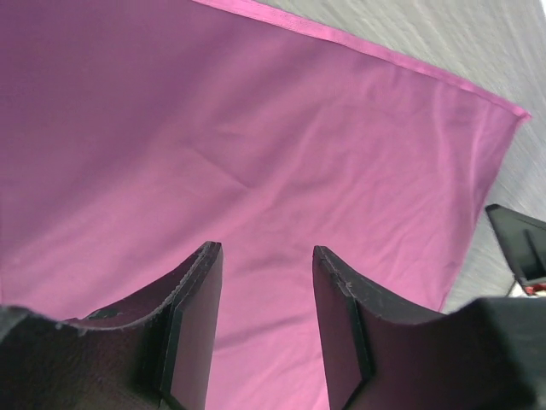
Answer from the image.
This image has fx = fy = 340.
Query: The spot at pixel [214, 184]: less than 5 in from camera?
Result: No.
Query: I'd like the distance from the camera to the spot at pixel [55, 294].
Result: About 181 mm.
